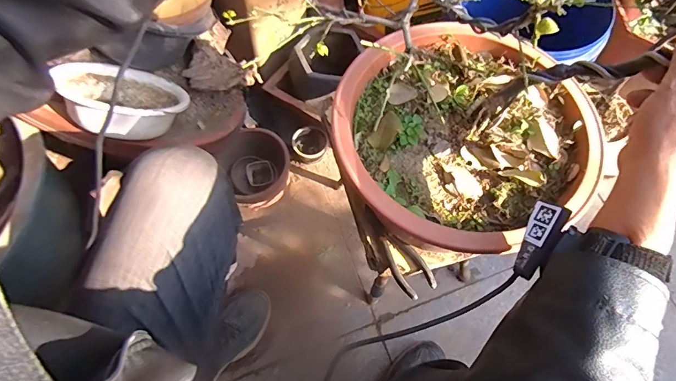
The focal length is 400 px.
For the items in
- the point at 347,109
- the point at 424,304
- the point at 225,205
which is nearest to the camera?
the point at 347,109

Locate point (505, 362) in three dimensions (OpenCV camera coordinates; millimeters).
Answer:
(128, 131, 299)

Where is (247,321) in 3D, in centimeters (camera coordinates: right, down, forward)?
(-17.8, 26.0, 81.8)

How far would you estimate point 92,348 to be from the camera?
0.904 ft

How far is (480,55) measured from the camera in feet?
1.72

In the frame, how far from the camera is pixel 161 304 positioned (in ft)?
1.63

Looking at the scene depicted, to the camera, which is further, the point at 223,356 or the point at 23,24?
the point at 223,356

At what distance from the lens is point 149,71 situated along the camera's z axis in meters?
0.81

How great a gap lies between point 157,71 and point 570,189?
0.76 metres

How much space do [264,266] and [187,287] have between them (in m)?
0.41

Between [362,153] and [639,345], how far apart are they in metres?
0.31

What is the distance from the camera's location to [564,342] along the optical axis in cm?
27.2

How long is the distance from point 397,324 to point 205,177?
535mm

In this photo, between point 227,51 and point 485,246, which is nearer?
point 485,246

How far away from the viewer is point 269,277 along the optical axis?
90.3 centimetres

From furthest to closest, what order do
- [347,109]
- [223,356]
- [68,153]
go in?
[68,153] → [223,356] → [347,109]

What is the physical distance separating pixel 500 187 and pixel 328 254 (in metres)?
0.54

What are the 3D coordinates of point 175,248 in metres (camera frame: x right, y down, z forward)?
(-0.195, 0.070, 0.502)

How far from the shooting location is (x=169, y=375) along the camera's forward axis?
295 millimetres

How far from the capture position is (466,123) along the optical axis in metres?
0.48

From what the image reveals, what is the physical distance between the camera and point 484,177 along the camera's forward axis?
18.04 inches

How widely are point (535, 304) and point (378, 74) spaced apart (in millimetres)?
333
